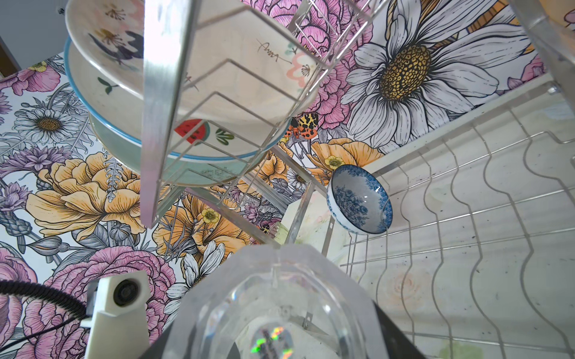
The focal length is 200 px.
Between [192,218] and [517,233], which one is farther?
[192,218]

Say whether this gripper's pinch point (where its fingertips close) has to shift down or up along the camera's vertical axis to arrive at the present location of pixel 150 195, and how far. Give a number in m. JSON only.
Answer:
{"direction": "up", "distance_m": 0.047}

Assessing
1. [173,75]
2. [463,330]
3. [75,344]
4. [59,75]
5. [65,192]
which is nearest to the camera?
[173,75]

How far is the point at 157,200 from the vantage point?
155mm

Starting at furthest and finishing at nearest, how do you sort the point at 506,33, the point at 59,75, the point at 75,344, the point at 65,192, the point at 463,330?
the point at 59,75 > the point at 65,192 > the point at 75,344 > the point at 506,33 > the point at 463,330

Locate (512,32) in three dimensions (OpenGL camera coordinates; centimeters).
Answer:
(35.6, 23.0, -31.3)

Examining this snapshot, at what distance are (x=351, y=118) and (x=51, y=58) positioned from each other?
973 millimetres

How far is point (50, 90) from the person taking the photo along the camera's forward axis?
63.5 cm

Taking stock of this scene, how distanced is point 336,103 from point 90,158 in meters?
0.759

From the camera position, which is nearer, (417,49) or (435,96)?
(417,49)

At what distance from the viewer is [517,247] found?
0.218m

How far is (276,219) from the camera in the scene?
0.920 meters

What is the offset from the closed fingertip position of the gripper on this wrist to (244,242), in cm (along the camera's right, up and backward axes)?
(-14.9, -14.6, -71.5)

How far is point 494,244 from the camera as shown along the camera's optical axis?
0.770 feet

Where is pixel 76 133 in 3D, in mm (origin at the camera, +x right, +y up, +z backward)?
(-648, 169, -635)

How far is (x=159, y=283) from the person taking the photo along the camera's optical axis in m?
0.631

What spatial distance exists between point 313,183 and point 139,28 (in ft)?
1.040

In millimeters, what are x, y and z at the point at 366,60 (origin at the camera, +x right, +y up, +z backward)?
(176, 251, -418)

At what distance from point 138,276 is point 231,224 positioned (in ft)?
2.002

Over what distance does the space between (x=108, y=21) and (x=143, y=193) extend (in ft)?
0.427

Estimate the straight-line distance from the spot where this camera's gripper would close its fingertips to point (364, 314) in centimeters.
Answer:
4.4

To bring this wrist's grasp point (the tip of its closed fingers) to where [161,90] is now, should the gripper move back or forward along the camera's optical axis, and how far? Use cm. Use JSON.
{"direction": "back", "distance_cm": 2.1}

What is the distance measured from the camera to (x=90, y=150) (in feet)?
2.100

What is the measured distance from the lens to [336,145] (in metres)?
0.605

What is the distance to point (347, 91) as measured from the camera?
0.476m

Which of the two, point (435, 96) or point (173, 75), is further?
point (435, 96)

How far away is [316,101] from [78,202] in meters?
0.735
